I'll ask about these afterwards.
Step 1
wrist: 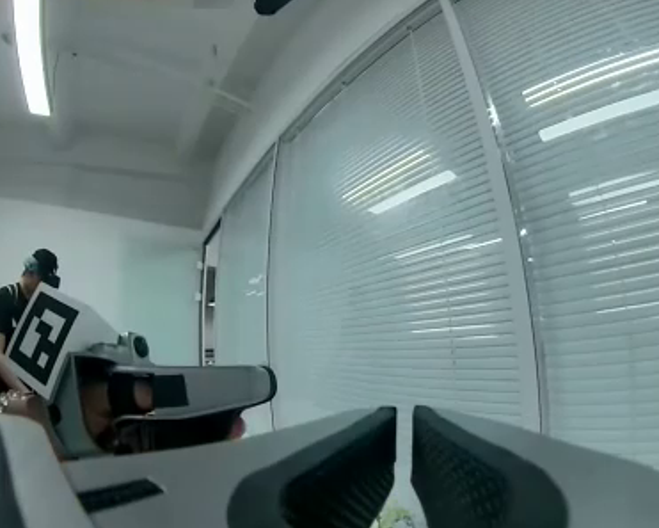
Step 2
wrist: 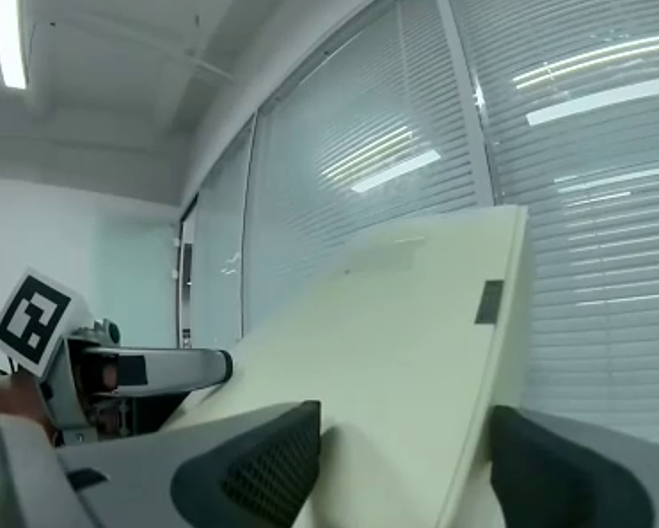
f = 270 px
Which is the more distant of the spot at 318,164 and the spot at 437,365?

the spot at 318,164

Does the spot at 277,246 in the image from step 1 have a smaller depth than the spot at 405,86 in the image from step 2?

no

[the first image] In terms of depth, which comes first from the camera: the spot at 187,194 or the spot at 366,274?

the spot at 366,274

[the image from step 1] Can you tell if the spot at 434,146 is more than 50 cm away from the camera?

yes

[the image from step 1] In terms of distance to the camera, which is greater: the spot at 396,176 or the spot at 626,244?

the spot at 396,176

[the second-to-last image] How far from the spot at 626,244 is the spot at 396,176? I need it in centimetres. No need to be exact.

56 cm

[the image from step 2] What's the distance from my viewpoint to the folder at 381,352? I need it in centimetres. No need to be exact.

11 cm

